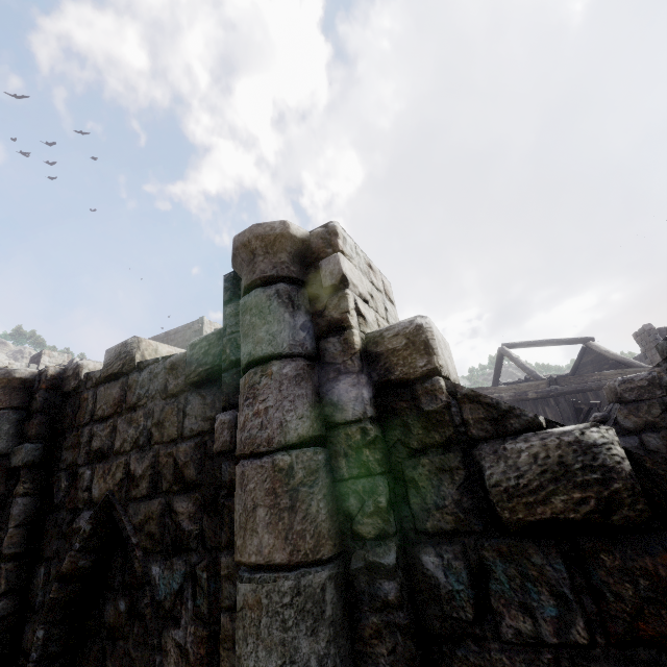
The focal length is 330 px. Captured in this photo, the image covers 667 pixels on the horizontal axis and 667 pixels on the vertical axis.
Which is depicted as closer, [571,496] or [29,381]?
[571,496]

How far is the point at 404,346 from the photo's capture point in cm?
234

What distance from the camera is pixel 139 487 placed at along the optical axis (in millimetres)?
3352

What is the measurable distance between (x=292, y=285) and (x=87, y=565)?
3771mm

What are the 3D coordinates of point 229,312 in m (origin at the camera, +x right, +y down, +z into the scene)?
(-0.96, -0.20, 3.08)

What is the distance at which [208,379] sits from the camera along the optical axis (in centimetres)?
326

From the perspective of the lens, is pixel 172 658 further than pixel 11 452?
No

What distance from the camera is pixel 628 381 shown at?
5.56 m

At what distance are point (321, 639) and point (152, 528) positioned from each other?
2152 millimetres

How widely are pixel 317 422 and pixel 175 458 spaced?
183cm

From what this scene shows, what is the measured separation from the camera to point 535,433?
186cm

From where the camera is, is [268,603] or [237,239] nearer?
[268,603]

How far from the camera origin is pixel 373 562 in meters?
1.85

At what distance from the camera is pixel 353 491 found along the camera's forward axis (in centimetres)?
202

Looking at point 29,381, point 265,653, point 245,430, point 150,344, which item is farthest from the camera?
point 29,381

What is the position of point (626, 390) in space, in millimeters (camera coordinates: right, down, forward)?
(4880, 945, 5547)

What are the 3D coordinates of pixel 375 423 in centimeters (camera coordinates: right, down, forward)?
(28, 59, 220)

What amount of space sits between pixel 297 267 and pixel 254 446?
141 centimetres

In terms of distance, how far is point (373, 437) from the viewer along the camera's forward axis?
2104mm

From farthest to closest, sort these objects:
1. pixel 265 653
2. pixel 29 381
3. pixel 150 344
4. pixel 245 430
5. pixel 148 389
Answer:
1. pixel 29 381
2. pixel 150 344
3. pixel 148 389
4. pixel 245 430
5. pixel 265 653

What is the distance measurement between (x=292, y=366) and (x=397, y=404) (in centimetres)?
77

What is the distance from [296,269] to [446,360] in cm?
137

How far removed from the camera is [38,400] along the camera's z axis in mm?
4504
